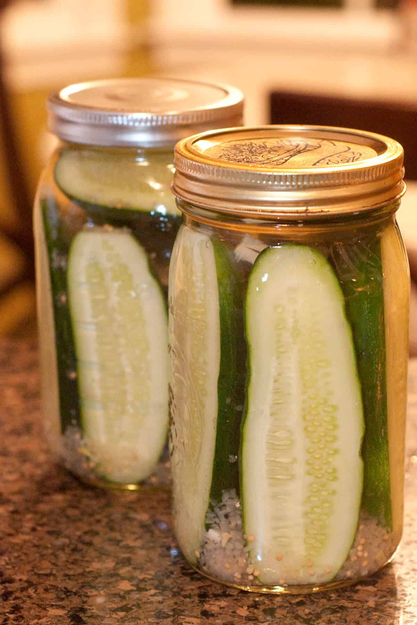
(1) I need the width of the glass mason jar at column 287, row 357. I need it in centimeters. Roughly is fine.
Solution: 9cm
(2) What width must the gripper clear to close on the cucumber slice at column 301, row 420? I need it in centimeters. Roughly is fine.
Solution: 4cm
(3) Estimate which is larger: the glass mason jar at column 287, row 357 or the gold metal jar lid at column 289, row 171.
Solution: the glass mason jar
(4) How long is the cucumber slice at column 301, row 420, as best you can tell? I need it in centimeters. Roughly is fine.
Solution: 13cm
